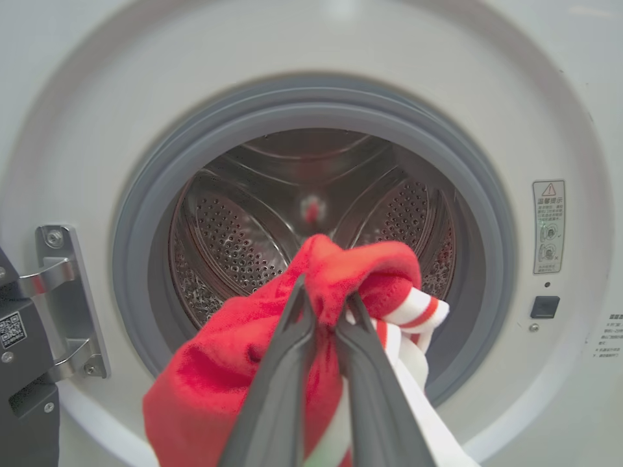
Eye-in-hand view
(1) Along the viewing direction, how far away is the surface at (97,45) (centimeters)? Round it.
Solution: Approx. 19 centimeters
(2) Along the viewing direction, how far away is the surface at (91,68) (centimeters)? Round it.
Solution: Approx. 20 centimeters
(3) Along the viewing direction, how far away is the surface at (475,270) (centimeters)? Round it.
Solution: Approx. 26 centimeters
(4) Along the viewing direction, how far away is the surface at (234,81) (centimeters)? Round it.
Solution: Approx. 21 centimeters
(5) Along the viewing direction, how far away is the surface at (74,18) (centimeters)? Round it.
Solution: Approx. 18 centimeters
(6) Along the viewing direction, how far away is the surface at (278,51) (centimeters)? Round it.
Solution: Approx. 20 centimeters
